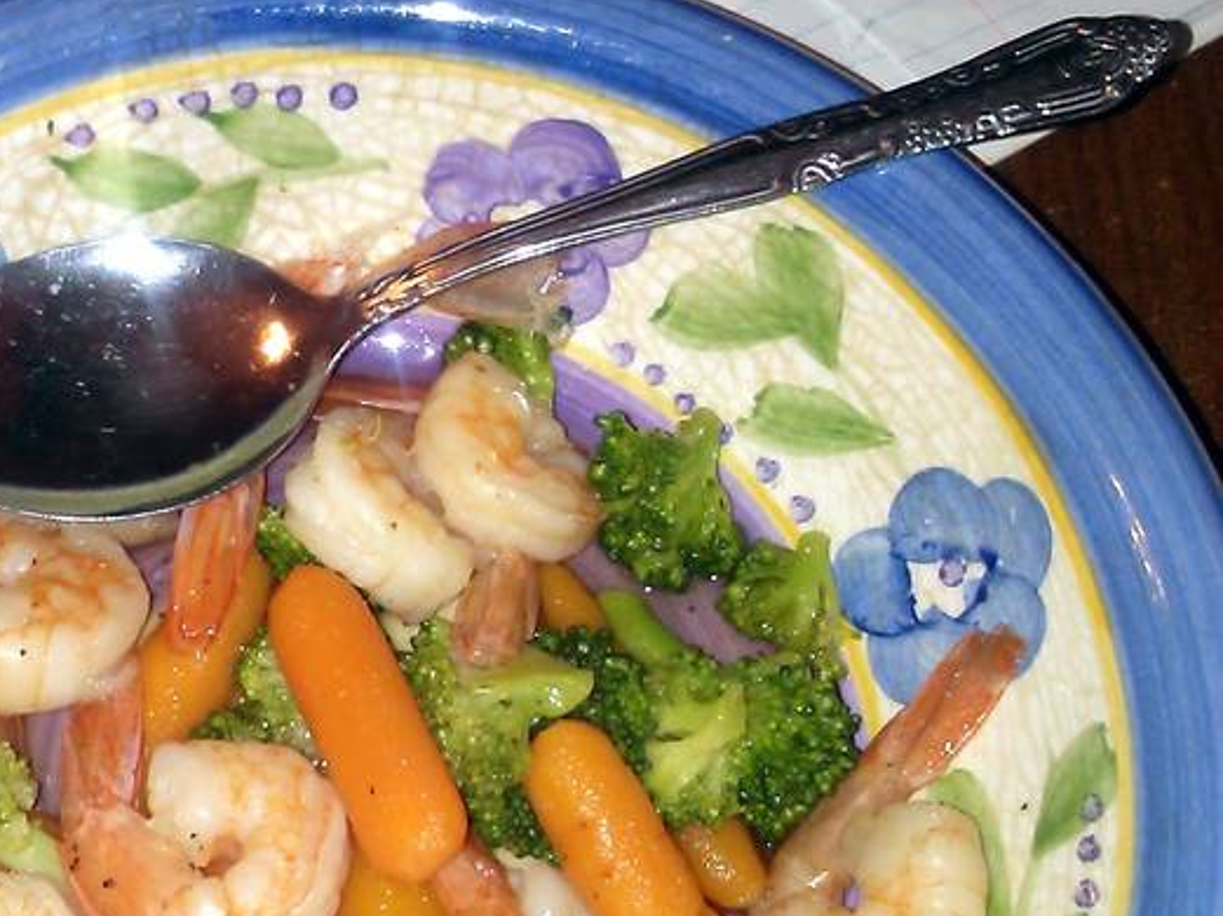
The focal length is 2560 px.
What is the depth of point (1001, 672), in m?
0.345
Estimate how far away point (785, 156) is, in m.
0.340
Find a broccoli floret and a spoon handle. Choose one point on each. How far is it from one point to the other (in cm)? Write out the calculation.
Broccoli floret: at (733, 726), depth ≈ 35.5 cm
Spoon handle: at (825, 149), depth ≈ 34.0 cm
Offset across the image ≈ 8.0 cm
Depth offset = 35.5 − 34.0 = 1.5 cm
Straight-line distance = √(offset across the image² + depth offset²) = √(8.0² + 1.5²) = 8.1 cm
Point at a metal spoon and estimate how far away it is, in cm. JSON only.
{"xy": [266, 346], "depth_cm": 35.9}
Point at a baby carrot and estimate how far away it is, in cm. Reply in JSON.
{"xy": [365, 724], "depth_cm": 35.2}
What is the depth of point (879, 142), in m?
0.339
